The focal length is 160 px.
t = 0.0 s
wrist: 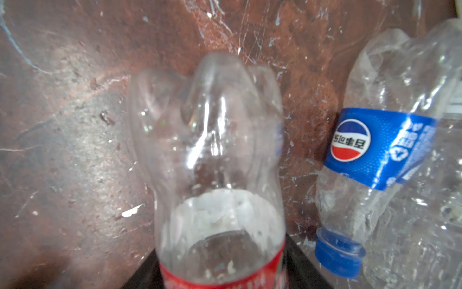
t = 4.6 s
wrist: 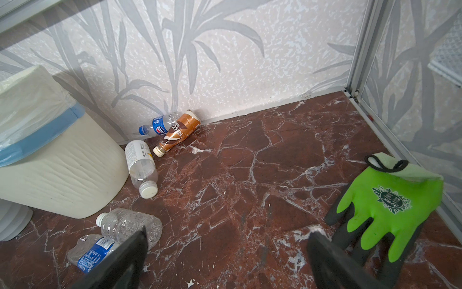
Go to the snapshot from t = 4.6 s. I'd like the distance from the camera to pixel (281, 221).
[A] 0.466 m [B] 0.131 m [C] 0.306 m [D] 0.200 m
C
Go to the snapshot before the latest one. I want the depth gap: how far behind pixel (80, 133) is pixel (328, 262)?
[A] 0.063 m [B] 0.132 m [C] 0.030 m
C
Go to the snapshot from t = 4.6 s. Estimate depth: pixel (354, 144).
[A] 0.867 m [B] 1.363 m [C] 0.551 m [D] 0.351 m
D
